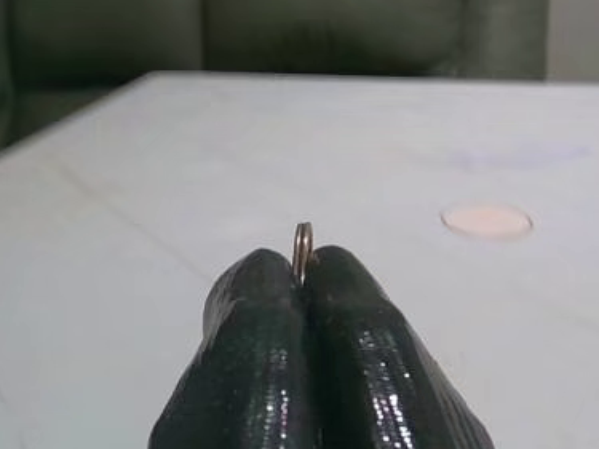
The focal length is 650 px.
At what distance from the camera does the spot at pixel <10, 409> appear in centimeters?
23.5 cm

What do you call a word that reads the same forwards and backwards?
It is called a palindrome.

Straight-line distance, the spot at pixel <134, 285> to the spot at pixel <342, 357> in centimeters?
26.8 cm

What's the z-distance of the point at <301, 250> from the camera in centimeters?
10.5 cm

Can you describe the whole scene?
Two dark, shiny gripper fingers reach in from the bottom of the view and pinch a small, thin metal ring between their tips. Beyond them is a white surface with a pale pinkish round spot or disc on the right and a faint purple smudge farther back. Dark greenish panels, blurry in the background, stand behind the far edge.

Please tell me the depth of the spot at pixel <342, 357> as seen from the camera. Measure in centimeters.
6.9 cm

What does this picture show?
A gripper with two dark fingers is holding a small metal ring above a white tabletop.

